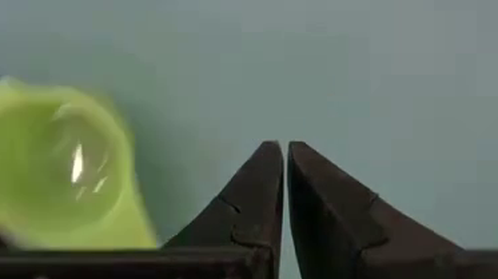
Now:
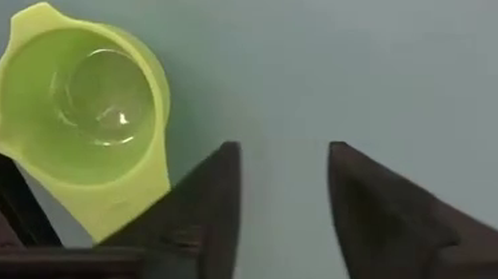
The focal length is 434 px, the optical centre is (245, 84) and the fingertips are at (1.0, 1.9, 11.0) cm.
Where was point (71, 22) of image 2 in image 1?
[31, 94]
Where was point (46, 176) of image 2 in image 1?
[33, 232]
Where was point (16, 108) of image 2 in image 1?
out of view
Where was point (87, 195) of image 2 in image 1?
[74, 241]
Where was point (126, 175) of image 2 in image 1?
[106, 216]
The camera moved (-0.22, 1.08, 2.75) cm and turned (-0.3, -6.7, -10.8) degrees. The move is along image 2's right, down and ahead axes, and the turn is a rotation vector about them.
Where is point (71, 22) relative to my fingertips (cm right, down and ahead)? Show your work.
Match in image 1: (31, 94)
Lens distortion: small
With the camera's turn undone = (31, 94) rotated by (0.3, 6.7, 10.8) degrees = (93, 58)
Shift in y = 58 − 22 = 36 px
Pixels from centre = 58 − 84 = -26 px
Depth = (focal length × move down − pixels from centre × move ahead) / shift = (434 × 1.08 − (-26) × 2.75) / 36 = (468.72 − (-71.5)) / 36 = 540.22 / 36 = 15.0 cm
Right of the camera = (x − centre x) × depth / focal length = (71 − 245) × 15.0 / 434 = -6.0 cm
Down from the camera = (y − centre y) × depth / focal length = (22 − 84) × 15.0 / 434 = -2.1 cm
Offset = (right, down, depth) − fingertips = (-6.0, -2.1, 15.0) − (1.0, 1.9, 11.0) = (-7.0, -4.0, 4.0) cm
Between the fingers? no
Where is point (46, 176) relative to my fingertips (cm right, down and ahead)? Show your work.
Match in image 1: (33, 232)
Lens distortion: small
With the camera's turn undone = (33, 232) rotated by (0.3, 6.7, 10.8) degrees = (71, 187)
Shift in x = 71 − 46 = 25 px
Pixels from centre = 71 − 245 = -174 px
Depth = (focal length × move right − pixels from centre × move ahead) / shift = (434 × (-0.22) − (-174) × 2.75) / 25 = (-95.48 − (-478.5)) / 25 = 383.02 / 25 = 15.3 cm
Right of the camera = (x − centre x) × depth / focal length = (46 − 245) × 15.3 / 434 = -7.0 cm
Down from the camera = (y − centre y) × depth / focal length = (176 − 84) × 15.3 / 434 = 3.2 cm
Offset = (right, down, depth) − fingertips = (-7.0, 3.2, 15.3) − (1.0, 1.9, 11.0) = (-8.0, 1.3, 4.3) cm
Between the fingers? no
